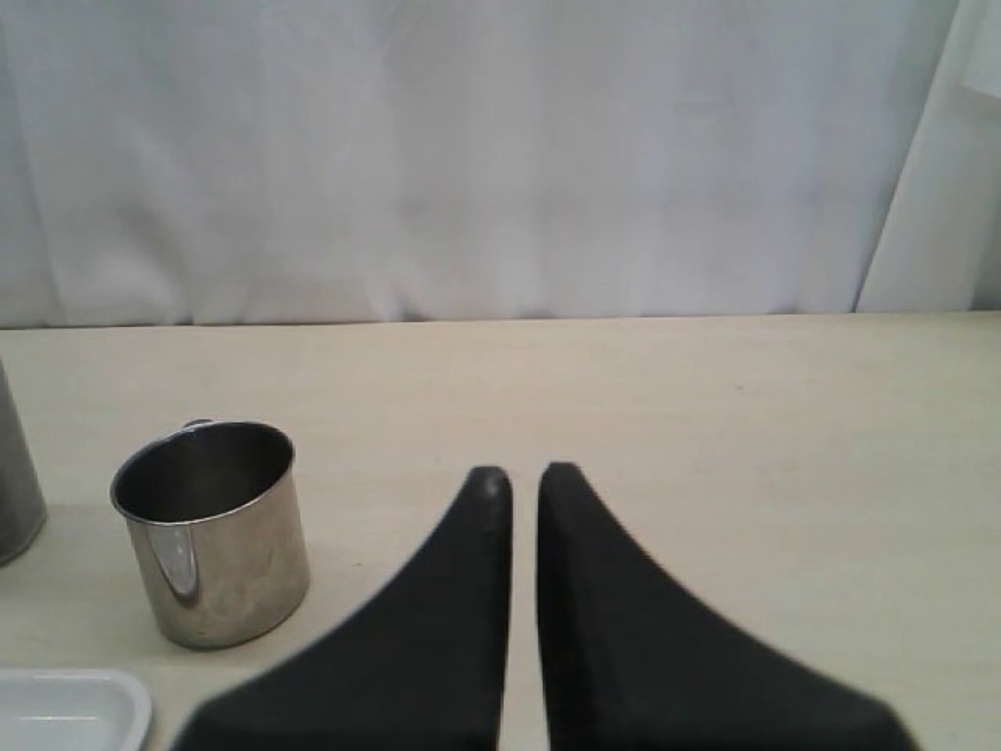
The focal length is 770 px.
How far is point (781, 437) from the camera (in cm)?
54.3
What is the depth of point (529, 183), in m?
0.669
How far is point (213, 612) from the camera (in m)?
0.365
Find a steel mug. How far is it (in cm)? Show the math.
Location: (204, 496)
Edges: (185, 426), (262, 634)
Size in the image = sqrt((262 - 185)^2 + (634 - 426)^2) = 222 px
Real size: about 11.4 cm
Depth = focal length * real size / size in the image = 770 * 11.4 / 222 = 39.5 cm
